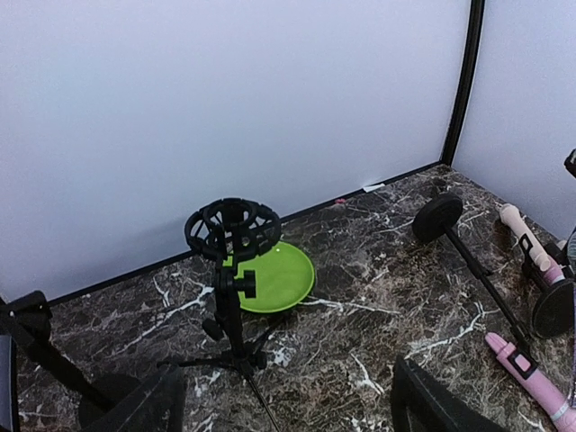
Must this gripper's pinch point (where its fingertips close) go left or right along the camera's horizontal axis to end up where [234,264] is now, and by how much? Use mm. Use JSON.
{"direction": "left", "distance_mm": 42}

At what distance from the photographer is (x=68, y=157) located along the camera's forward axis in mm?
362

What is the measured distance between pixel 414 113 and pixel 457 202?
0.30 meters

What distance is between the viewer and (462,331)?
0.40 m

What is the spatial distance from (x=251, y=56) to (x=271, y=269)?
0.34m

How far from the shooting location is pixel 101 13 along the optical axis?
285 millimetres

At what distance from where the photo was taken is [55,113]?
32.1 centimetres

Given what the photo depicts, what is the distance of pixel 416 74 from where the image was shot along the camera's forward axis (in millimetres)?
625

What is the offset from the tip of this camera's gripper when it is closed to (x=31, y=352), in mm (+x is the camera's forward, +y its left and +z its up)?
(71, 188, -47)

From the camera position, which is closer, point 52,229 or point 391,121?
point 52,229

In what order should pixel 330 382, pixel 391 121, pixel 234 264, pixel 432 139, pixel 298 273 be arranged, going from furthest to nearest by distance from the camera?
pixel 432 139 → pixel 391 121 → pixel 298 273 → pixel 330 382 → pixel 234 264

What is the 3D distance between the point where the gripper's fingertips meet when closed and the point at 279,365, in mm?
311

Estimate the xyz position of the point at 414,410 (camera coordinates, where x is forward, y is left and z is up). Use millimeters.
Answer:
(72, -39, -56)

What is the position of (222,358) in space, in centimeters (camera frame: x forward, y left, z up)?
(36.8, 7.5, -18.3)

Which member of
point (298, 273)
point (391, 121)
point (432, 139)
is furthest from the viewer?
point (432, 139)

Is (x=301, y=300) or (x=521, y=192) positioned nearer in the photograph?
(x=301, y=300)

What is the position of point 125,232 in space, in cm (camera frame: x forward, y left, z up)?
(47.5, 26.0, -2.5)

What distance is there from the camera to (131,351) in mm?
375

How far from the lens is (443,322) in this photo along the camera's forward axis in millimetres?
411

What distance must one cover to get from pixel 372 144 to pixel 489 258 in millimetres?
360

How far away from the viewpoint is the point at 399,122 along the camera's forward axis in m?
0.68

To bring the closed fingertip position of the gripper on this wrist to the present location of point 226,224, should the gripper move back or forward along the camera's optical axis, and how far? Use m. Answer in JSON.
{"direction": "forward", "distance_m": 0.202}

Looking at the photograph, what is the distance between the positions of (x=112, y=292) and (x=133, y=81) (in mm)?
335

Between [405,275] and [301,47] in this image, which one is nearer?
[301,47]

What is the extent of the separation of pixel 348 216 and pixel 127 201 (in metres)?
0.42

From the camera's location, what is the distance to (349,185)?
70.7 centimetres

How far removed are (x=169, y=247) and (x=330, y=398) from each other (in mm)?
374
